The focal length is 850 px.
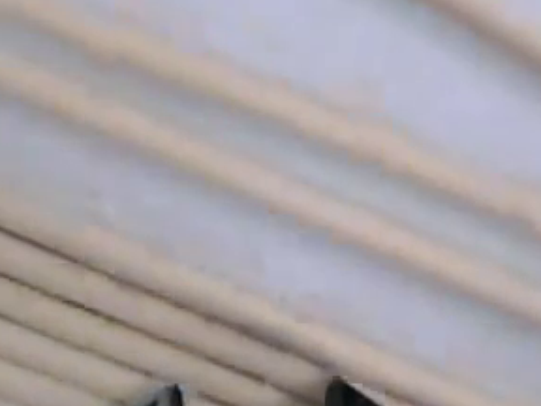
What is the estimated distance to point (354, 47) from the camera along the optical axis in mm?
117

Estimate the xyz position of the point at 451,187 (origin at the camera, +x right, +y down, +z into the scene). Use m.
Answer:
(0.026, -0.002, 0.125)

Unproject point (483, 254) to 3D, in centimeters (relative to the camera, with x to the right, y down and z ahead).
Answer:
(3.2, 0.8, 12.9)

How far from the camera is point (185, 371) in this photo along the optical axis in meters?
0.136

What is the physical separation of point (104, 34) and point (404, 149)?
0.146 ft

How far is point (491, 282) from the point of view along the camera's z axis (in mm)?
130

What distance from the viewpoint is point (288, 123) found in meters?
0.120

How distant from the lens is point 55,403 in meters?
0.139

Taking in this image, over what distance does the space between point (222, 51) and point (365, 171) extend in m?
0.027

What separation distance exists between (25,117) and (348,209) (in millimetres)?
48

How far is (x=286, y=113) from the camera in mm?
120

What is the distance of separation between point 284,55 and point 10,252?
5.1 cm

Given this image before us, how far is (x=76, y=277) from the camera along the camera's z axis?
0.130 m

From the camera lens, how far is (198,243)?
0.419ft

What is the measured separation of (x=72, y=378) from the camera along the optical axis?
0.450 ft

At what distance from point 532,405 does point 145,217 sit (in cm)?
6.9

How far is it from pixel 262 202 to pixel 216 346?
26 millimetres

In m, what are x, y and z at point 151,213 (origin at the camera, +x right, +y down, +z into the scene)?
(-0.018, 0.002, 0.126)
